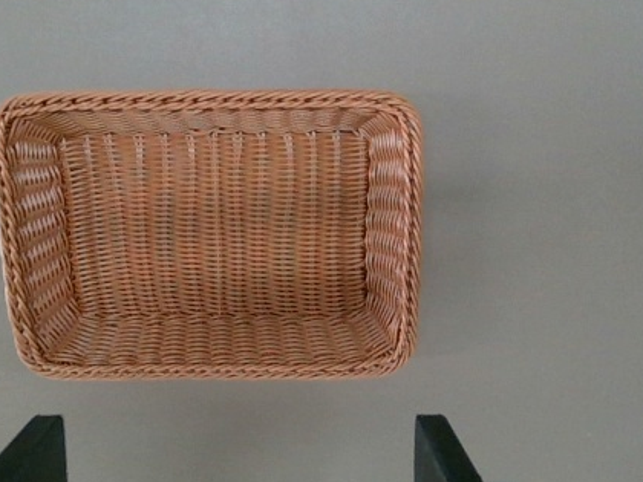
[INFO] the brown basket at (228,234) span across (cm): 24
